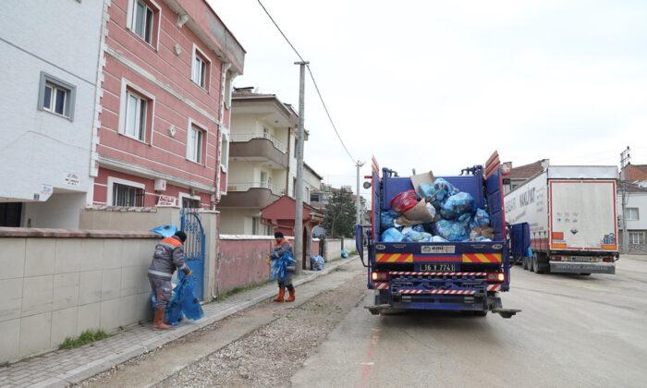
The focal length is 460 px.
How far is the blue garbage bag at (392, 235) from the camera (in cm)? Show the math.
Edges: (381, 235), (403, 235)
Physical size ≈ 39.5 cm
Size in the image = 403 - 381 = 22 px
Depth = focal length · physical size / size in the image = 460 · 39.5 / 22 = 825.9 cm
